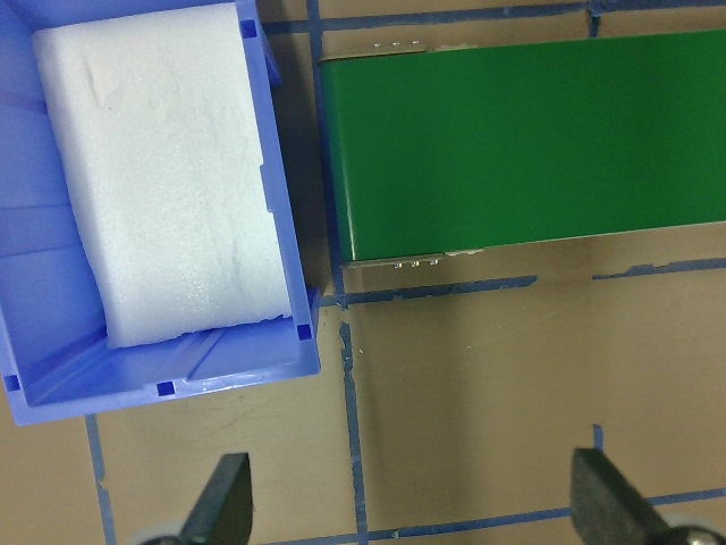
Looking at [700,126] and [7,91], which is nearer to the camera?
[7,91]

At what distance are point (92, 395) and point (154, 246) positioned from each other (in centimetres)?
13.4

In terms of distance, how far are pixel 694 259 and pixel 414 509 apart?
36.2cm

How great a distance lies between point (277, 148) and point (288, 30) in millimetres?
179

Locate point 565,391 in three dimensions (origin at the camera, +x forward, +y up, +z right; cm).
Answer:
(51.1, -11.3, 19.4)

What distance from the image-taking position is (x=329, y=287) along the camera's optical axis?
48.2 cm

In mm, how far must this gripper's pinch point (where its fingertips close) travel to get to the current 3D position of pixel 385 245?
259

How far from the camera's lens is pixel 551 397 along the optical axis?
20.13 inches

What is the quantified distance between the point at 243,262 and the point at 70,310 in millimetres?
135

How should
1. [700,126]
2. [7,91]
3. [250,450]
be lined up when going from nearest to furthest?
[7,91] < [700,126] < [250,450]

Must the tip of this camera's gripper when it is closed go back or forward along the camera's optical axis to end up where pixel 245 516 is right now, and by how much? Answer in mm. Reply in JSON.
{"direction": "back", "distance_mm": 21}

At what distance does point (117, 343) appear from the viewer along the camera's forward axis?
0.443 m

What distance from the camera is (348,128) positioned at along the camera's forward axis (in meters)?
0.394

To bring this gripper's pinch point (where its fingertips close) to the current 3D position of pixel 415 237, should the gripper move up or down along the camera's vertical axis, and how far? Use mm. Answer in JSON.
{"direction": "up", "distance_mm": 86}

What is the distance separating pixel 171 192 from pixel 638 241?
420 millimetres

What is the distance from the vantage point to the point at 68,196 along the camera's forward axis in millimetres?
427

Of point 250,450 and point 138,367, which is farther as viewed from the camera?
point 250,450

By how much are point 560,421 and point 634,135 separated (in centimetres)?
27.4

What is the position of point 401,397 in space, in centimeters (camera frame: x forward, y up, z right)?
(50.1, -11.8, 3.3)

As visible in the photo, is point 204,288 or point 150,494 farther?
point 150,494

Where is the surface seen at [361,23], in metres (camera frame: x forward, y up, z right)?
(0.451, 0.215, -0.004)

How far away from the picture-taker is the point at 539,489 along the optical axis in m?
0.524

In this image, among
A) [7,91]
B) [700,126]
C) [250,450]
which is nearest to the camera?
[7,91]

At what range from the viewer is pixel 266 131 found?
324 millimetres

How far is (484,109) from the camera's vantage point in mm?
398

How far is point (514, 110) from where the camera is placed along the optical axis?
1.310ft

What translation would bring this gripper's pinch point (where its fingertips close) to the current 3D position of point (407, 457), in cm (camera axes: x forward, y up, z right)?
(35.0, -11.9, 2.8)
